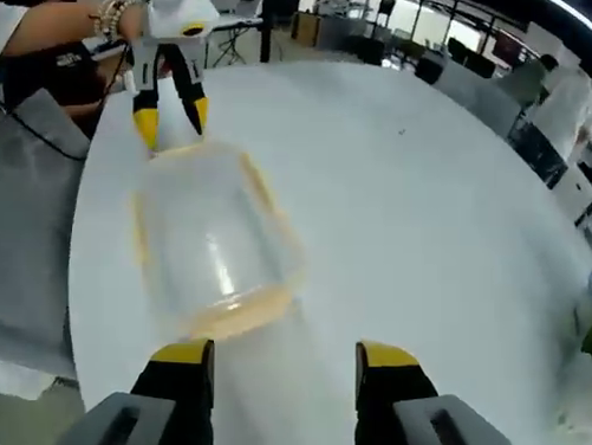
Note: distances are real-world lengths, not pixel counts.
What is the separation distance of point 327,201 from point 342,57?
15.612 ft

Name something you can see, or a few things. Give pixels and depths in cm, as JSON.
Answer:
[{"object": "container", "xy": [209, 242], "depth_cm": 24.7}]

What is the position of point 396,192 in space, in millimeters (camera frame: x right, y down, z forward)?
(143, -44, 334)

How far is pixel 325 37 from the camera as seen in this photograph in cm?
404.7

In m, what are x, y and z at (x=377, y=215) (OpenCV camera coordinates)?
(0.101, -0.009, 0.299)

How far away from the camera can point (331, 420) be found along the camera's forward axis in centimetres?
15.4

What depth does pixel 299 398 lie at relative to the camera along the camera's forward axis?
165 mm

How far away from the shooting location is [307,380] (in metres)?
0.175

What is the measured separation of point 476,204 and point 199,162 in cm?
45.7

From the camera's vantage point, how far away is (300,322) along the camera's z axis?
207mm

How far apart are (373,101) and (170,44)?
49.5 centimetres

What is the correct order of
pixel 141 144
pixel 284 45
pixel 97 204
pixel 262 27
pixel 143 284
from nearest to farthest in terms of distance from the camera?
pixel 143 284 → pixel 97 204 → pixel 141 144 → pixel 262 27 → pixel 284 45

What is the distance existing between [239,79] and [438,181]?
0.510 m

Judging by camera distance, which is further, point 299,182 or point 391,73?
point 391,73

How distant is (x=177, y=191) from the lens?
28.6cm

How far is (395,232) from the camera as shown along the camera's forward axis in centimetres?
28.7

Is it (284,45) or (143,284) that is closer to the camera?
(143,284)

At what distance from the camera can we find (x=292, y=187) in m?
0.311
